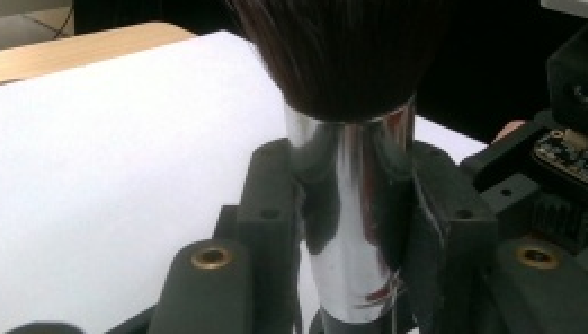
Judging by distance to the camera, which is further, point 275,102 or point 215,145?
point 275,102

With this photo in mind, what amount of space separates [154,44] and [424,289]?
54.0cm

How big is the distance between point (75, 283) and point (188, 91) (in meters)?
0.234

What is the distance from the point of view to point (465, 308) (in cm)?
7.8

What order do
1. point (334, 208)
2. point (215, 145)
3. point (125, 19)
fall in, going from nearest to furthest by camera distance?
point (334, 208) → point (215, 145) → point (125, 19)

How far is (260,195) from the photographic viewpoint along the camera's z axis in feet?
0.274

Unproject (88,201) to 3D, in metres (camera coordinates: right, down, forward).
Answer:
(-0.125, 0.021, 0.300)

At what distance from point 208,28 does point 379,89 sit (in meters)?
1.362

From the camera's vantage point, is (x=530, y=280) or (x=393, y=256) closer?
(x=530, y=280)

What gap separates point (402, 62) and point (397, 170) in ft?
0.067

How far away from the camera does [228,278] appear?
0.217 ft

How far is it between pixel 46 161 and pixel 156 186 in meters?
0.073

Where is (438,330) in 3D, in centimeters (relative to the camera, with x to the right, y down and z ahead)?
(2.4, 2.7, 8.1)

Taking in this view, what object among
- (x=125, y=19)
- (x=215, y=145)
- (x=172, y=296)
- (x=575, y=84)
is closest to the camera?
(x=172, y=296)

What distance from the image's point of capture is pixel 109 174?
0.324 m

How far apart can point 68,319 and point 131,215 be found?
0.258ft

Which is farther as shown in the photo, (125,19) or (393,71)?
(125,19)

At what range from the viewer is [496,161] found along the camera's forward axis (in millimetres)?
170

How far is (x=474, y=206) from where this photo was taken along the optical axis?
0.077 metres

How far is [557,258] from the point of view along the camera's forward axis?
0.069 m

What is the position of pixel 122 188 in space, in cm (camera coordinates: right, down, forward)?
(-11.0, 1.4, 31.7)

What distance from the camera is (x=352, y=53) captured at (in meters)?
0.069

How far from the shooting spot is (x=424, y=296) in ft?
0.278
